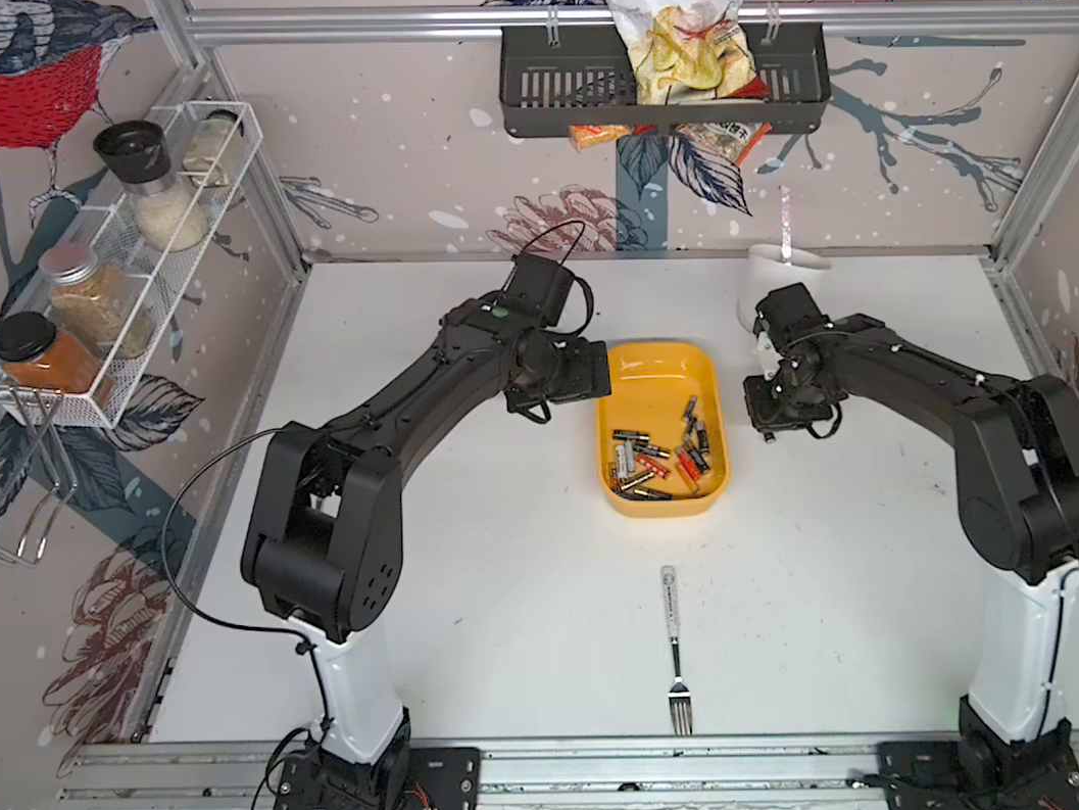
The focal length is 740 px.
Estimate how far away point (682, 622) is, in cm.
85.4
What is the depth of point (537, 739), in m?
0.783
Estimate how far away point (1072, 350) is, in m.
1.107
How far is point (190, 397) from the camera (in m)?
0.995
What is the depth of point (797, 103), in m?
0.950
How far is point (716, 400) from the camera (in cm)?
97.2
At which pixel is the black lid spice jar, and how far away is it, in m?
(169, 216), 0.782 m
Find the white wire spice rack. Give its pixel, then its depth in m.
(97, 299), 0.656 m
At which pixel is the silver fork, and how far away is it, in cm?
(680, 702), 80.1 cm
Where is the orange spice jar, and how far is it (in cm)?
(32, 351), 59.9 cm
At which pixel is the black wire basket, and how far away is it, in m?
(550, 86), 1.084 m
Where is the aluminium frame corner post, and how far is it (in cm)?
(182, 2), 92.1 cm
